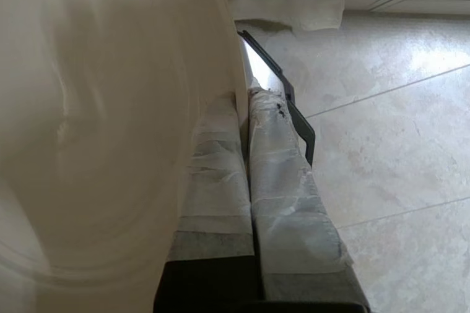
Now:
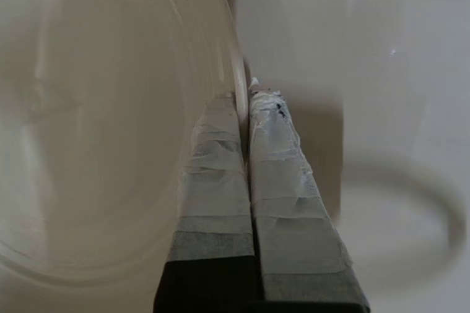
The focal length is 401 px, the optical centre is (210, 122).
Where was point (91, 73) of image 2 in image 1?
out of view
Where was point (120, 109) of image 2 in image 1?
out of view
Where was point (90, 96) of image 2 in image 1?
out of view
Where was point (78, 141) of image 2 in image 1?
out of view
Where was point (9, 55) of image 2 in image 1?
out of view
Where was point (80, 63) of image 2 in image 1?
out of view
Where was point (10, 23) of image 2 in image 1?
out of view
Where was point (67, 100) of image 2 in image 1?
out of view
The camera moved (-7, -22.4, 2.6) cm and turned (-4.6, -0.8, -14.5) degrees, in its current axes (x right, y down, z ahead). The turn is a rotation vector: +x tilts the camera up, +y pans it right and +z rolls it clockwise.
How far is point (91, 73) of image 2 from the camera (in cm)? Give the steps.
Match in image 1: out of view, so can't triangulate
Depth ≈ 19.4 cm
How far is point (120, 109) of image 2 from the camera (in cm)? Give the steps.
Match in image 1: out of view, so can't triangulate
Depth ≈ 19.3 cm
